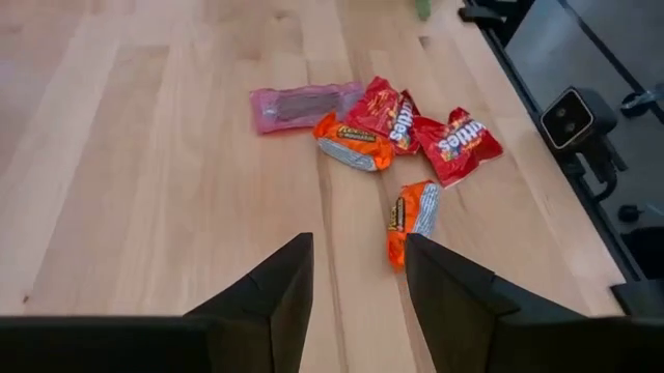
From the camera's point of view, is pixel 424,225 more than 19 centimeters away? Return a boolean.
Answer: True
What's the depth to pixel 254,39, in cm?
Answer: 36.9 centimeters.
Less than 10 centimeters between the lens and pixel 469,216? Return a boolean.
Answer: False
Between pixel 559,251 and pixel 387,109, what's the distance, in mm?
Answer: 187 millimeters.
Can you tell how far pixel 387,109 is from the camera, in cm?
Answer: 31.5 centimeters.
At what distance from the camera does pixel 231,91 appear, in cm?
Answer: 32.1 centimeters.
